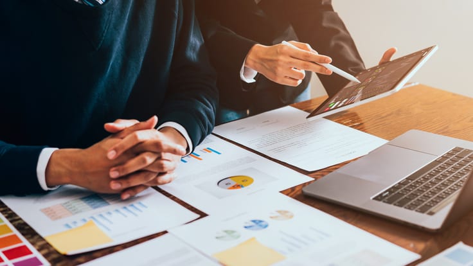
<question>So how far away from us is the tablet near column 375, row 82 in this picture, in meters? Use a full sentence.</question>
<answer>The camera sees the tablet near column 375, row 82 at a depth of 1.440 m.</answer>
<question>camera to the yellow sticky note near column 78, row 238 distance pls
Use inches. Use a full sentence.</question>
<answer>Relative to the camera, the yellow sticky note near column 78, row 238 sits at a depth of 41.5 in.</answer>
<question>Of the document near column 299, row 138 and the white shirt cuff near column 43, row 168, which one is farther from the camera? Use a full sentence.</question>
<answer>As for the white shirt cuff near column 43, row 168 and the document near column 299, row 138, the farther away is the document.</answer>
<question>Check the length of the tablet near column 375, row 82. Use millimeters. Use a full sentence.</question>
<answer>A ruler laid along the tablet near column 375, row 82 would read about 258 mm.</answer>
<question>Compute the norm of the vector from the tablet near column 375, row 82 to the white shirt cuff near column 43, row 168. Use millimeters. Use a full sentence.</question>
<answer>Taking depth into account, the tablet near column 375, row 82 and the white shirt cuff near column 43, row 168 are 605 mm apart.</answer>
